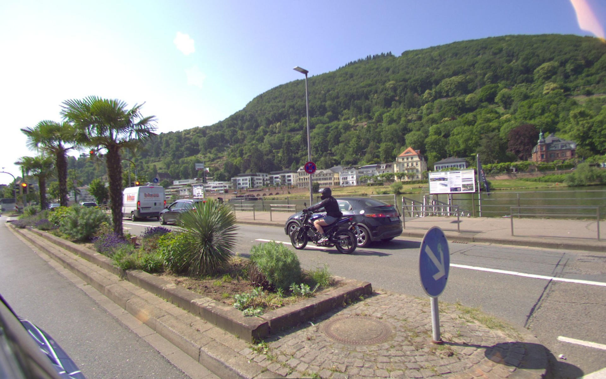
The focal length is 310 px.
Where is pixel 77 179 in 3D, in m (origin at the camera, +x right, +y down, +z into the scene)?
(-39.07, -1.45, 55.76)

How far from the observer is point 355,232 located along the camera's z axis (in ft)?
25.6

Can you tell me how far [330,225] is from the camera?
8031 millimetres

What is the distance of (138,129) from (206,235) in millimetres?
5713

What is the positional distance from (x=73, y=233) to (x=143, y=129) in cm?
417

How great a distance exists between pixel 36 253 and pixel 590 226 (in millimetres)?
17147

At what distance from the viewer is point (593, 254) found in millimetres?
7229

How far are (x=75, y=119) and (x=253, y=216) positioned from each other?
592 inches

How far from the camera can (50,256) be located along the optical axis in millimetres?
8158

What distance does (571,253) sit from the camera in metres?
7.47

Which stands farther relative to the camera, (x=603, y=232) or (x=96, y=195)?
(x=96, y=195)

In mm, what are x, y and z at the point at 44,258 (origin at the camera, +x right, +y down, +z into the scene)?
(-6780, 1830, 8423)

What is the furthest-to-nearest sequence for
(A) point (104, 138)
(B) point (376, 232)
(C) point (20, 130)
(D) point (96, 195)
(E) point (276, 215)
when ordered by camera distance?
(D) point (96, 195)
(E) point (276, 215)
(C) point (20, 130)
(A) point (104, 138)
(B) point (376, 232)

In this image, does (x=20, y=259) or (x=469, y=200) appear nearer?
(x=20, y=259)

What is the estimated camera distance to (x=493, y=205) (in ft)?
44.4

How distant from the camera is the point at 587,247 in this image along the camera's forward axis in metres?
7.74

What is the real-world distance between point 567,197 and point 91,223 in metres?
16.6

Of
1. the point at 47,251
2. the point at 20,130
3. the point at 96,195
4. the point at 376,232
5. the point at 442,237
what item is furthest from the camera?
the point at 96,195

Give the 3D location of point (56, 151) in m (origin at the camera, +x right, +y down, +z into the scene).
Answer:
(-9.86, -1.47, 12.81)

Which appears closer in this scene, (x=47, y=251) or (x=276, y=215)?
(x=47, y=251)

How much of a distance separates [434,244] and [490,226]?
3.42 metres

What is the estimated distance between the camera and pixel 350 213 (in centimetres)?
793

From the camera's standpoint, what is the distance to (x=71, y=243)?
32.7 ft
